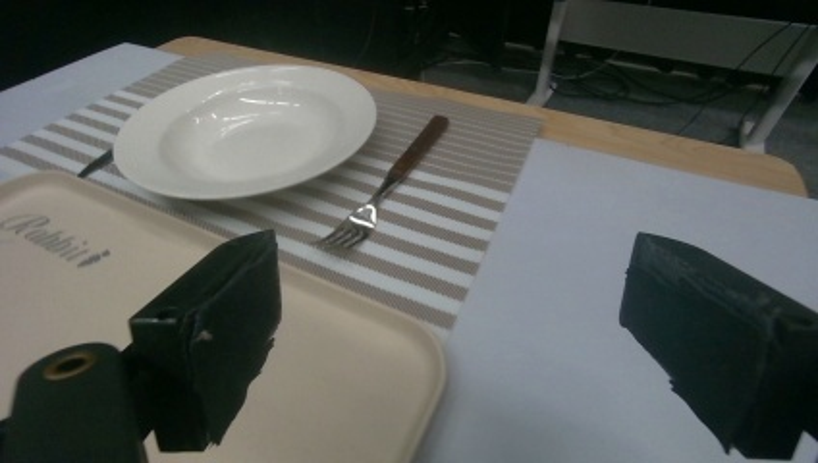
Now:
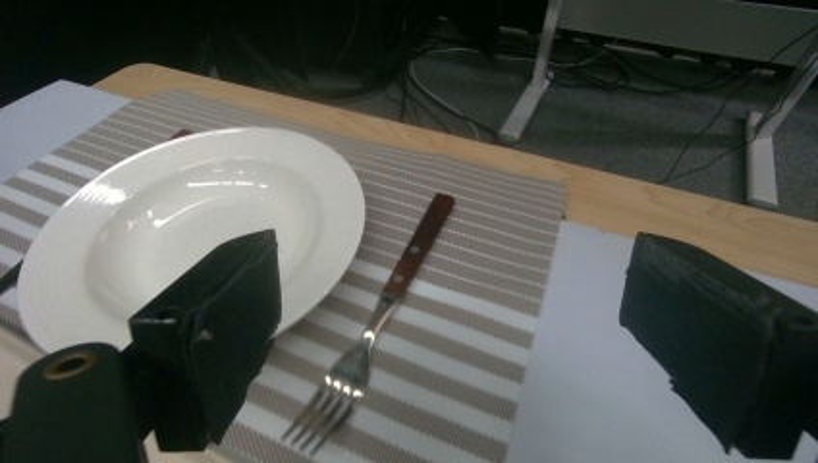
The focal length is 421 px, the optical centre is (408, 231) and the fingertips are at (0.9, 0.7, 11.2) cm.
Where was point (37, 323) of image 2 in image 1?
[129, 171]
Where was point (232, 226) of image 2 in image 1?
[272, 133]
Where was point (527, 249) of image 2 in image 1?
[505, 154]
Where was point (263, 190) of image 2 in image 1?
[297, 108]
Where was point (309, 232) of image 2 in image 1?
[331, 133]
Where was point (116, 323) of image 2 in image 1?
[184, 180]
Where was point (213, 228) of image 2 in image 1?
[258, 132]
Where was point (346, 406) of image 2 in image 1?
[357, 238]
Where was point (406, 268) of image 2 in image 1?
[408, 159]
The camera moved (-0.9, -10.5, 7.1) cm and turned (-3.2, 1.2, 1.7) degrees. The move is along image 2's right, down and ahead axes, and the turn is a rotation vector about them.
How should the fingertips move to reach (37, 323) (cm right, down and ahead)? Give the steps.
In image 1: (129, 171)
Lens distortion: small
Corrected for the turn = (129, 171) rotated by (3.2, -1.2, -1.7) degrees = (111, 154)
Parallax in y = 154 - 323 = -169 px
Pixels from centre = 154 - 231 = -77 px
Depth = (focal length * move down - pixels from centre * move ahead) / parallax = (421 * (-10.5) - (-77) * 7.1) / (-169) = (-4420.5 - (-546.7)) / (-169) = -3873.8 / (-169) = 22.9 cm
Right of the camera ≈ -20.4 cm
Down from the camera ≈ 5.1 cm
Offset = (right, down, depth) - fingertips = (-20.4, 5.1, 22.9) - (0.9, 0.7, 11.2) = (-21.3, 4.4, 11.7) cm
Between the fingers? no
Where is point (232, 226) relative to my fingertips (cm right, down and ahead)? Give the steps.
In image 1: (272, 133)
Lens distortion: small
Corrected for the turn = (272, 133) rotated by (3.2, -1.2, -1.7) degrees = (257, 111)
Parallax in y = 111 - 226 = -115 px
Pixels from centre = 111 - 231 = -120 px
Depth = (focal length * move down - pixels from centre * move ahead) / parallax = (421 * (-10.5) - (-120) * 7.1) / (-115) = (-4420.5 - (-852)) / (-115) = -3568.5 / (-115) = 31.0 cm
Right of the camera = (x - centre x) * depth / focal length = (232 - 408) * 31.0 / 421 = -13.0 cm
Down from the camera = (y - centre y) * depth / focal length = (226 - 231) * 31.0 / 421 = -0.4 cm
Offset = (right, down, depth) - fingertips = (-13.0, -0.4, 31.0) - (0.9, 0.7, 11.2) = (-13.9, -1.1, 19.8) cm
Between the fingers? no
